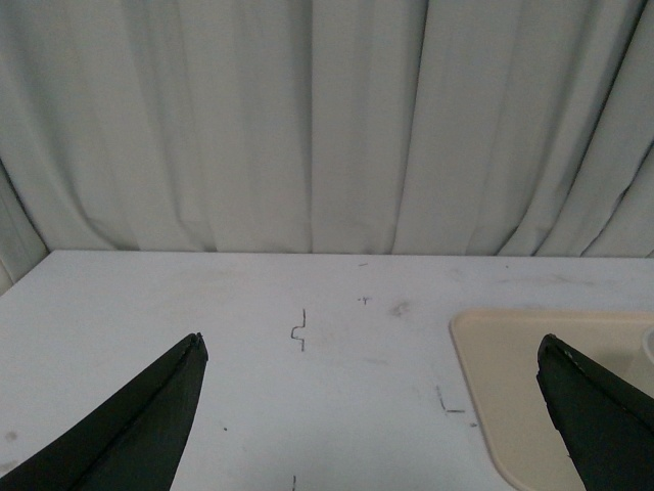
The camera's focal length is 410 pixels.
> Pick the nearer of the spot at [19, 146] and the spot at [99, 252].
the spot at [19, 146]
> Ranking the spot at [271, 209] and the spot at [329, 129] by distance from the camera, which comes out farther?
the spot at [271, 209]
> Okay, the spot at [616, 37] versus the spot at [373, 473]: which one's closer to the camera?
the spot at [373, 473]
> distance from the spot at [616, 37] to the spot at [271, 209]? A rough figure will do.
roughly 45 centimetres
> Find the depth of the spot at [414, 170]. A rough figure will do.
roughly 52 centimetres
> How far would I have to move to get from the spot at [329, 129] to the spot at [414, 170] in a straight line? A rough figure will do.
roughly 12 centimetres
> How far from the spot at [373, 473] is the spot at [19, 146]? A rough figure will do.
roughly 55 centimetres
